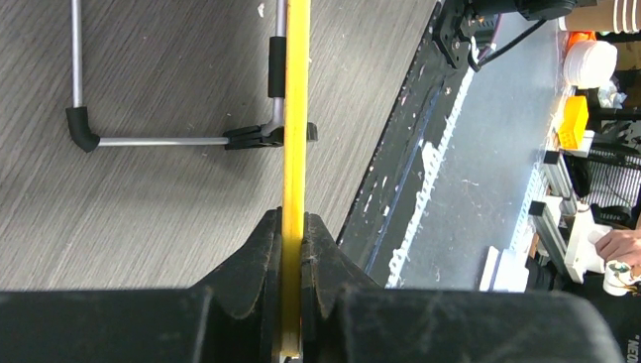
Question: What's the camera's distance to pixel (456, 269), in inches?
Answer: Roughly 25 in.

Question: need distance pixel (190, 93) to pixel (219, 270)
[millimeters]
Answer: roughly 213 mm

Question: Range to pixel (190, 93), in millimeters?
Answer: Approximately 281 mm.

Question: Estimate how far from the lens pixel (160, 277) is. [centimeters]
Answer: I'd estimate 28 cm.

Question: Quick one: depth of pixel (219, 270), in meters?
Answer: Roughly 0.09 m from the viewpoint.

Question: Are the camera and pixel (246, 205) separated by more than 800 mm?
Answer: No

